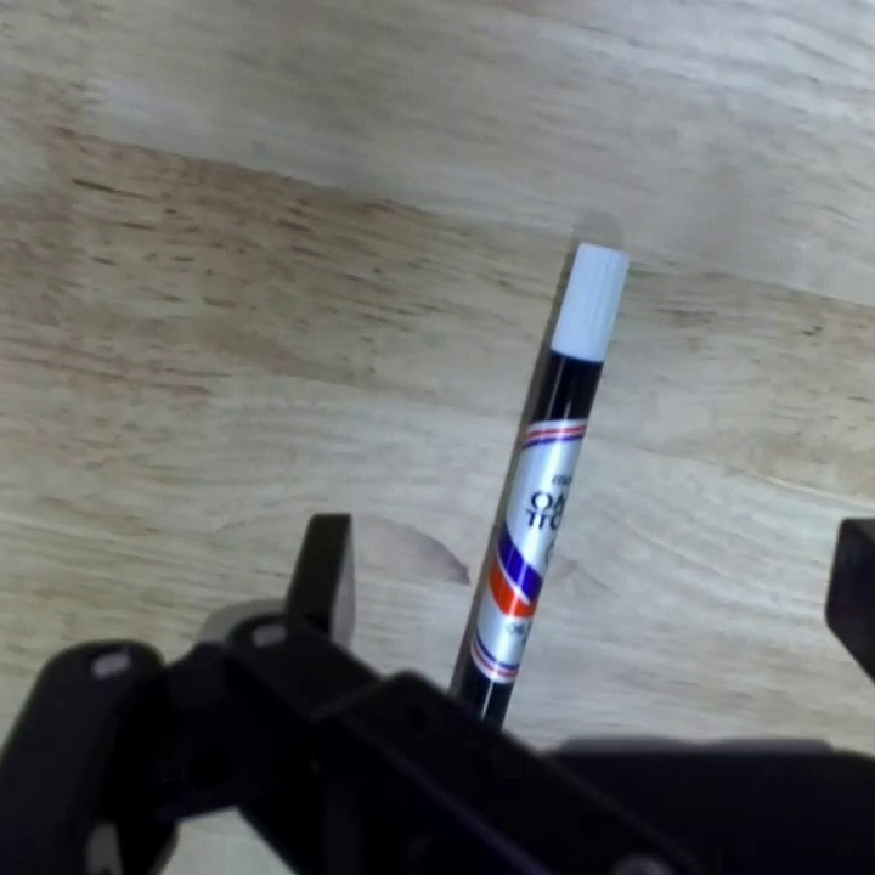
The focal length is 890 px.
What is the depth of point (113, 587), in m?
0.268
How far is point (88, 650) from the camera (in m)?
0.109
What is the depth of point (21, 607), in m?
0.270
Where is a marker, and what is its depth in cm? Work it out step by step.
Position in the image: (596, 283)
Endpoints: (511, 474), (569, 491)
Apparent size = √((569 - 511)² + (491 - 474)²) = 60 px
Real size ≈ 1.6 cm
Distance from the camera = focal length × real size / apparent size = 890 × 1.6 / 60 = 23.7 cm
